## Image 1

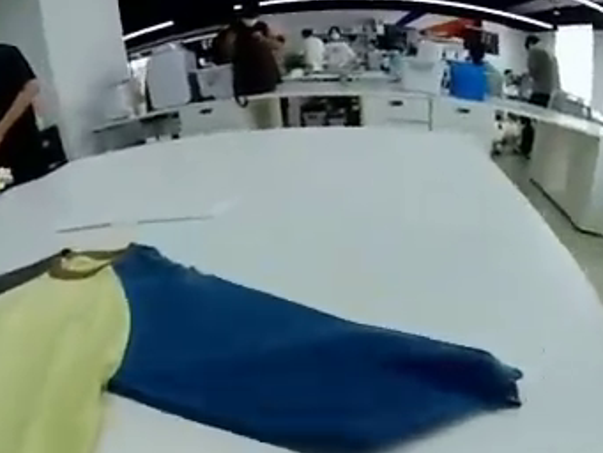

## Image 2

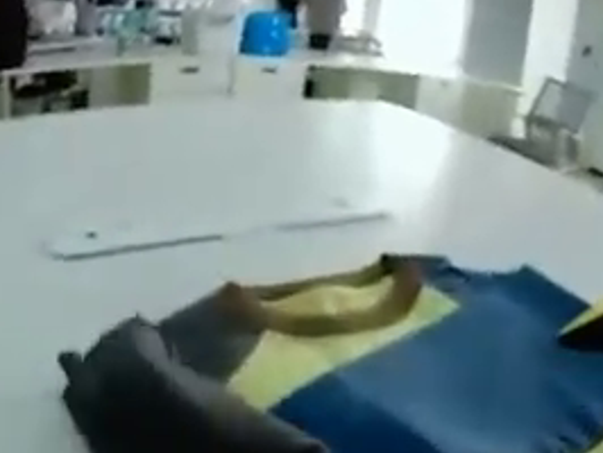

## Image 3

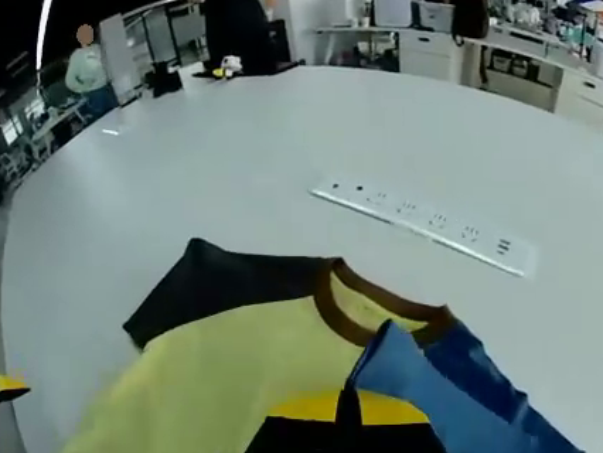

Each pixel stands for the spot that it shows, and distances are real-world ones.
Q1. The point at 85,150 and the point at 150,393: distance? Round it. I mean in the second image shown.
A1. Somewhere around 49 cm.

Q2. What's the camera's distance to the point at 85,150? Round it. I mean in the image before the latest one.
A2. I'd say 58 cm.

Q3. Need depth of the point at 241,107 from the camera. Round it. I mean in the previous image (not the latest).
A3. It's 88 cm away.

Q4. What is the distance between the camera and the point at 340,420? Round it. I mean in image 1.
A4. Around 18 cm.

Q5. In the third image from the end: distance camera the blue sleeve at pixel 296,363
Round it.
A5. 22 cm, roughly.

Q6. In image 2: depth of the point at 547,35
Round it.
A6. Maybe 347 cm.

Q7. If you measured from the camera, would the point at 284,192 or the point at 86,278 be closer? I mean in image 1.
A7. The point at 86,278 is closer.

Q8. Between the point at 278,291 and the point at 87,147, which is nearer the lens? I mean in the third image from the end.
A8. the point at 278,291

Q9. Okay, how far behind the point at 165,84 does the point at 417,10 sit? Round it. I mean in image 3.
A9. Around 47 cm deeper.

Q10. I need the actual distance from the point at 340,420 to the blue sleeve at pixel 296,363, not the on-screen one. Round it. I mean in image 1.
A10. 5 cm

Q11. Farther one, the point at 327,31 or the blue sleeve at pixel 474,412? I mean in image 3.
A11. The point at 327,31 is more distant.

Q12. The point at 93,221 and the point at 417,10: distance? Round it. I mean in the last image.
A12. About 223 cm, straight-line.

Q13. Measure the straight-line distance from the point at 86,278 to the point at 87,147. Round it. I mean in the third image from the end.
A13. About 283 cm, straight-line.

